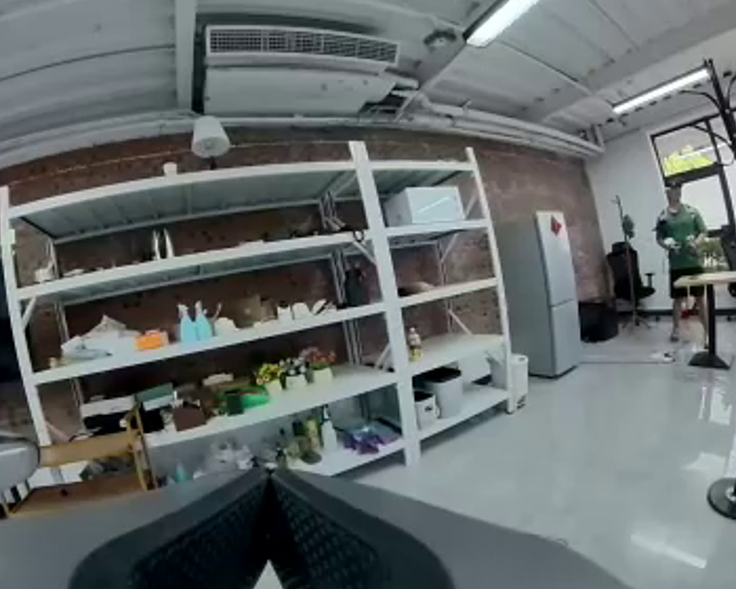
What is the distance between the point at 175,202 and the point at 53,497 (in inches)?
65.00

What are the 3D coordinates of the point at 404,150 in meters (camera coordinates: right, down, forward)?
(0.365, -1.285, 2.838)

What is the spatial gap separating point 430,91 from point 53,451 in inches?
153.01

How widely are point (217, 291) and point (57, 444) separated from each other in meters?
1.293

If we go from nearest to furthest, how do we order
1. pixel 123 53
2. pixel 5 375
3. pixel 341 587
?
pixel 341 587 < pixel 5 375 < pixel 123 53

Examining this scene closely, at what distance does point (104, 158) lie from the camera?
62.75 inches

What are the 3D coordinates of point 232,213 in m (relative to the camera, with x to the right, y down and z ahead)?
(-0.886, -0.568, 1.982)

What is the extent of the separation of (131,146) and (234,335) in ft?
5.305

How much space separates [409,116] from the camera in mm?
2592

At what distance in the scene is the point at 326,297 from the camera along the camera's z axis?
2280 mm

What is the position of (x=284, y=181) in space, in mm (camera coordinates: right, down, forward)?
(-460, -668, 1779)

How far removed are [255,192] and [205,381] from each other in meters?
1.216

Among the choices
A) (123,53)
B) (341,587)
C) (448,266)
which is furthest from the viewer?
(448,266)

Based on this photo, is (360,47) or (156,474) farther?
(360,47)

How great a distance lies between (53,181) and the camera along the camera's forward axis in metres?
1.405

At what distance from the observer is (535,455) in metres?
1.679

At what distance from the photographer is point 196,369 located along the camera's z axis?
69.71 inches

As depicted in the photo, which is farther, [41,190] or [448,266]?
[448,266]

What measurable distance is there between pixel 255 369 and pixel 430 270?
1.686 metres

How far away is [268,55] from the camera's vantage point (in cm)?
155.0

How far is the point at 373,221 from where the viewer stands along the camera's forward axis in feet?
5.849

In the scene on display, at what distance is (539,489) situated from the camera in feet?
4.511

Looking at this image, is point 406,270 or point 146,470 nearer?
point 146,470
